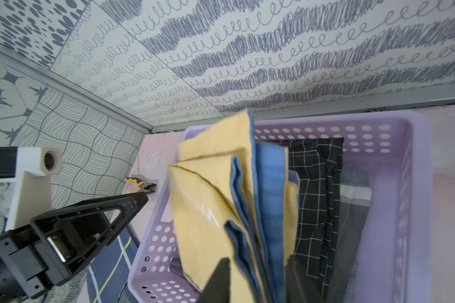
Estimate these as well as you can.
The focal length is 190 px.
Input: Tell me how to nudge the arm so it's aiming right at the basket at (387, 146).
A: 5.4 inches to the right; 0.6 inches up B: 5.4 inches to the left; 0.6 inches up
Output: A: 5.4 inches to the right; 0.6 inches up
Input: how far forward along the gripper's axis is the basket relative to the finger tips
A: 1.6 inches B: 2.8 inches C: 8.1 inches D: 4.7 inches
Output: D: 4.7 inches
